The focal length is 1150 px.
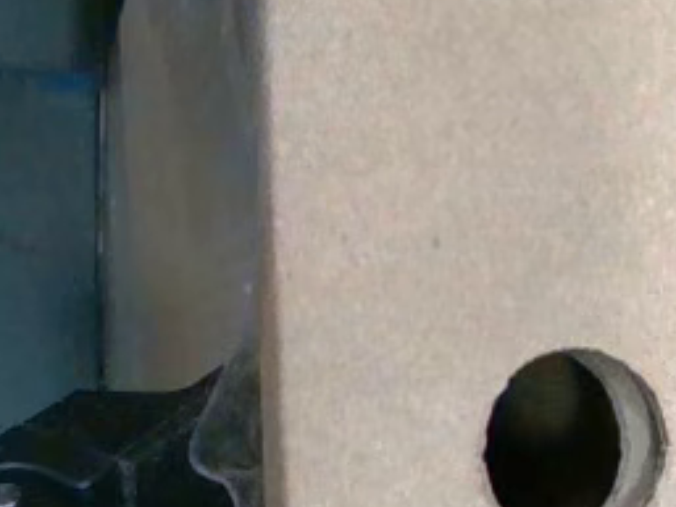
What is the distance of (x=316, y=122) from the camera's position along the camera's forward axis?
11.0 centimetres

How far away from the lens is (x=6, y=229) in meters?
0.28

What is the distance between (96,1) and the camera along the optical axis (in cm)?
27.6

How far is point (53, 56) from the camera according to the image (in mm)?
273

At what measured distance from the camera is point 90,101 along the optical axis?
0.29m

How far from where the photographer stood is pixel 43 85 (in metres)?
0.28

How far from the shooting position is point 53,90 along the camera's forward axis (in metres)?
0.29
